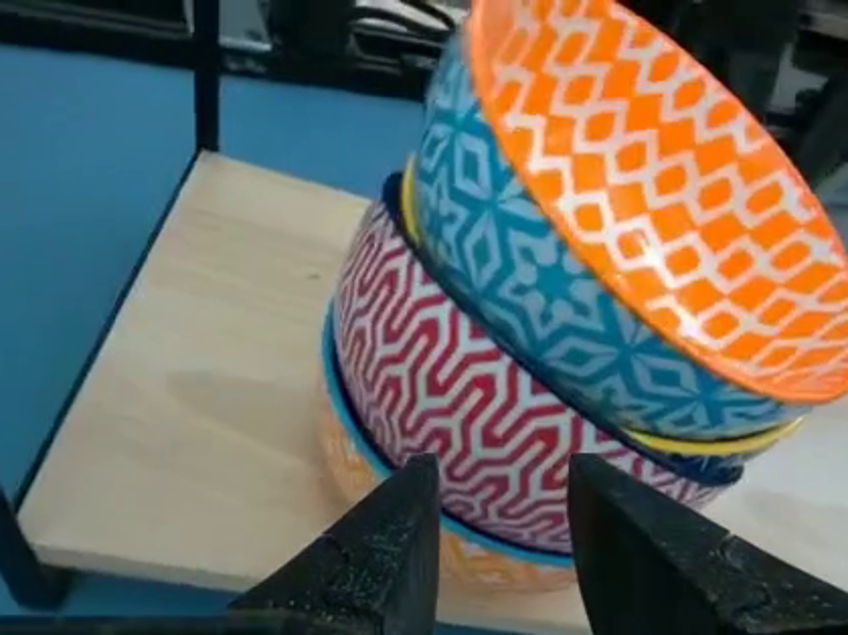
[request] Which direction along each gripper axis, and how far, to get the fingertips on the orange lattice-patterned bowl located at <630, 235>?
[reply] 4.2 cm right; 2.8 cm up; 9.1 cm forward
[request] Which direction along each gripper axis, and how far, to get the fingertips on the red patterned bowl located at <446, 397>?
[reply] 1.0 cm left; 0.5 cm up; 2.6 cm forward
